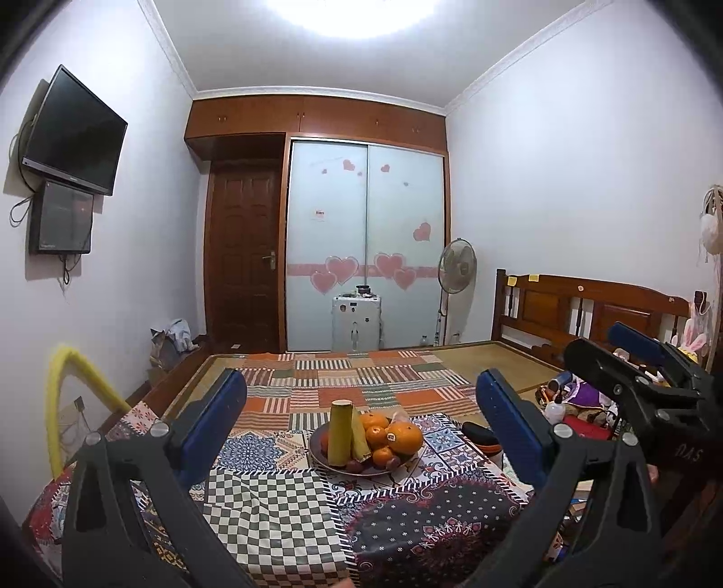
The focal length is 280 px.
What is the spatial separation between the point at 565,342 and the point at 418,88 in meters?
2.423

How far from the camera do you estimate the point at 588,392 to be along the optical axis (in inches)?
29.87

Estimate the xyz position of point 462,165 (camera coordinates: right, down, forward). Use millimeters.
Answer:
(921, -1174, 2267)

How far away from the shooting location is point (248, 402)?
961mm

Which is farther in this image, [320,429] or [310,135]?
[310,135]

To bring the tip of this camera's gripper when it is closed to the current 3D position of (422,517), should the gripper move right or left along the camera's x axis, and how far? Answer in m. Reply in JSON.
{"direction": "right", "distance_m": 0.084}

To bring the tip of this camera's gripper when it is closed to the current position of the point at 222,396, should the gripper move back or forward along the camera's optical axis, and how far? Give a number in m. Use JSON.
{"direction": "back", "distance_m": 0.040}

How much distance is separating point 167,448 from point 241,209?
308.3cm

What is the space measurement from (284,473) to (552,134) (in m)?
1.983

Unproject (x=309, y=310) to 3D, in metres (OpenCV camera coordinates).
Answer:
(-0.457, 0.158, 2.382)

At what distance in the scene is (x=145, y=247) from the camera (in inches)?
61.08

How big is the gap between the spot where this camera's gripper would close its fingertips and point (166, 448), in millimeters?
94

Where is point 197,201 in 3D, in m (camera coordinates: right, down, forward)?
(-1.807, -0.997, 2.536)

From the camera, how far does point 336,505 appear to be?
0.316m

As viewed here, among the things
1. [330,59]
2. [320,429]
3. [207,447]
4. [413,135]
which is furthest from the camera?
[413,135]

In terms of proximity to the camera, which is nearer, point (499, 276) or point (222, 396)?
point (222, 396)

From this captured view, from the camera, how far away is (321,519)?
284 millimetres

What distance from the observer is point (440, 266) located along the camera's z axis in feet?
6.602

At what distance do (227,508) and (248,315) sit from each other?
2.755 m

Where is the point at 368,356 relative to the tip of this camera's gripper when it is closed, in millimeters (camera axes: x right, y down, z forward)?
(38, 335, 1454)

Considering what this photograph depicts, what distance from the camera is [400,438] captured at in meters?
0.401

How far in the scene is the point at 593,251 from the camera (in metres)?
1.047

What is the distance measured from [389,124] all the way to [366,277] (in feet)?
4.971

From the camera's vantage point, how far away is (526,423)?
0.076m

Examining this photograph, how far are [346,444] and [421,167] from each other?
102.00 inches

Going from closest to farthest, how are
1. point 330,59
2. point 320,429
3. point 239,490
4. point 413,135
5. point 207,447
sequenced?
point 207,447, point 239,490, point 320,429, point 330,59, point 413,135

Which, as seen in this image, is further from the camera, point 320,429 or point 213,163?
point 213,163
